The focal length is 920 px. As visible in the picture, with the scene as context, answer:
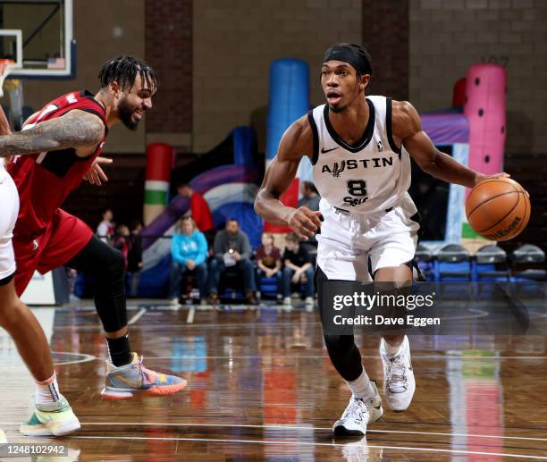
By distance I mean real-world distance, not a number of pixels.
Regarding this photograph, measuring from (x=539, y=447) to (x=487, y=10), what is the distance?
14192 mm

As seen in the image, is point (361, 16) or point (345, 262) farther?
point (361, 16)

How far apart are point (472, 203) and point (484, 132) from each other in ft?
32.2

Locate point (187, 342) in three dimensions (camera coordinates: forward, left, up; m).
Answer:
(8.30, 0.78, -1.01)

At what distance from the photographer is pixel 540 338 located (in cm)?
873

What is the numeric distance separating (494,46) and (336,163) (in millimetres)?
13512

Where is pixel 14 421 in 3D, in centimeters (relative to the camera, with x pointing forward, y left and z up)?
(450, 127, -93)

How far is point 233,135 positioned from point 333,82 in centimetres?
1094

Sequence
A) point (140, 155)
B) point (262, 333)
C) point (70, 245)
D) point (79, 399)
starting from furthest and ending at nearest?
point (140, 155) > point (262, 333) > point (79, 399) > point (70, 245)

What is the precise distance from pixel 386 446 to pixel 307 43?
44.6ft

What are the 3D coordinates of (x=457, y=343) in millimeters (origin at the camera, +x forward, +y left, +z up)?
(8203, -1643, -1008)

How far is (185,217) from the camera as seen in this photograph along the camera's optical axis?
41.0ft

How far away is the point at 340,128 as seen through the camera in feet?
14.1

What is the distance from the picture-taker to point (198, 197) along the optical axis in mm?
14234

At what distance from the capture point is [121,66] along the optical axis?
407 cm

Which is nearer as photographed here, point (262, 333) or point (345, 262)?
point (345, 262)

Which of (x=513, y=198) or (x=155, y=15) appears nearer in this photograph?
(x=513, y=198)

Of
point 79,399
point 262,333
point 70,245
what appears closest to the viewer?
point 70,245

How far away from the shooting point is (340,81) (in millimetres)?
4160

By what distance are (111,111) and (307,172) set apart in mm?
9640

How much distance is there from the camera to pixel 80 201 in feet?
53.4

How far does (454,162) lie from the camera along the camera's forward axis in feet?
14.5

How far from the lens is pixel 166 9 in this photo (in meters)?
16.8
